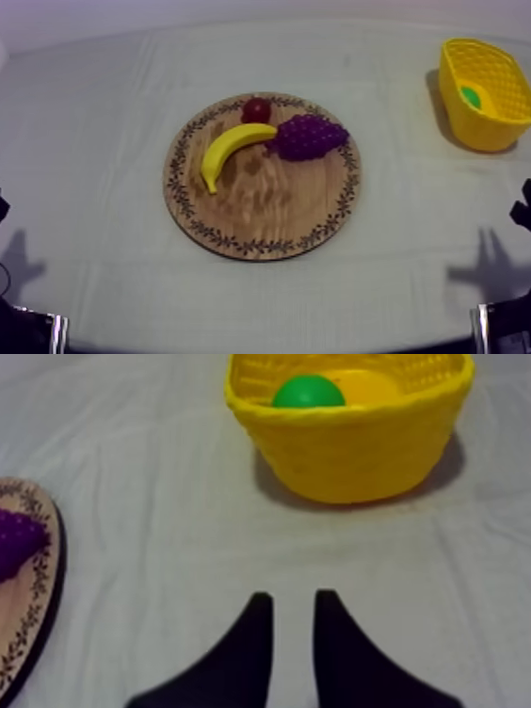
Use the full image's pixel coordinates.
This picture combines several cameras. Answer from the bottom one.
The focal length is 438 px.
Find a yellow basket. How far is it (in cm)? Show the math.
Pixel: (353, 451)
Edges: (226, 398), (465, 398)
Size in the image = 465 - 226 = 239 px
Actual size ~ 16.0 cm
Distance from the camera = focal length * actual size / size in the image = 438 * 16.0 / 239 = 29.3 cm
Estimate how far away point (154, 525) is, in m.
0.35
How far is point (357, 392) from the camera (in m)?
0.44
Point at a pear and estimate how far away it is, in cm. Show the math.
Pixel: (309, 392)
Edges: (278, 391), (340, 391)
Size in the image = 340 - 278 = 62 px
Actual size ~ 5.2 cm
Distance from the camera = focal length * actual size / size in the image = 438 * 5.2 / 62 = 36.7 cm
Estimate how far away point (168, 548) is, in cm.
33.0
